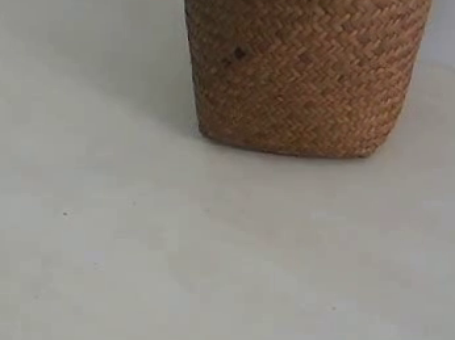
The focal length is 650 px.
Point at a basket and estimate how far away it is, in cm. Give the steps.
Pixel: (304, 50)
Edge pixels: (191, 57), (416, 57)
Apparent size = 416 - 191 = 225 px
True size ≈ 18.8 cm
Distance from the camera = focal length · true size / apparent size = 650 · 18.8 / 225 = 54.3 cm
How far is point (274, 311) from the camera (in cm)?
45.6
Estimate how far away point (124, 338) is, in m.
0.445
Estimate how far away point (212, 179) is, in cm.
56.9
